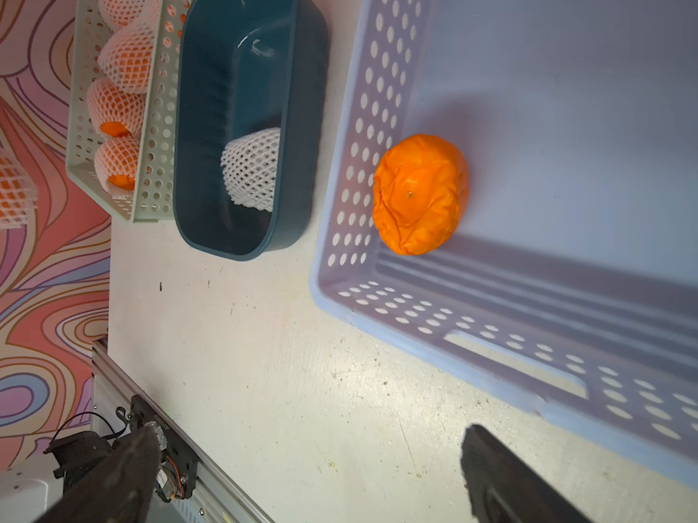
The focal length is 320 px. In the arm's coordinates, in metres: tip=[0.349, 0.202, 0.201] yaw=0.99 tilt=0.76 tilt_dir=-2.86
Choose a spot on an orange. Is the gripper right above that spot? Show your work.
Orange: pixel (421, 187)
Going straight down, the gripper lands at: (424, 359)
Error right in the image ≈ -0.011 m
Error up in the image ≈ 0.099 m
Image right, in the arm's axes = (cos(yaw), sin(yaw)) = (cos(0.99), sin(0.99)) = (0.549, 0.836)
Image up, in the arm's axes = (-sin(yaw), cos(yaw)) = (-0.836, 0.549)
Move = error right × image right + error up × image up = -0.011 × (0.549, 0.836) + 0.099 × (-0.836, 0.549) = (-0.089, 0.045) m
Goal = tip + move = (0.349, 0.202) + (-0.089, 0.045) = (0.260, 0.247) m
Length of the move = √((-0.089)² + 0.045²) = 0.100 m
Lined up (within 0.02 m)? 0.100 ≥ 0.02, so no
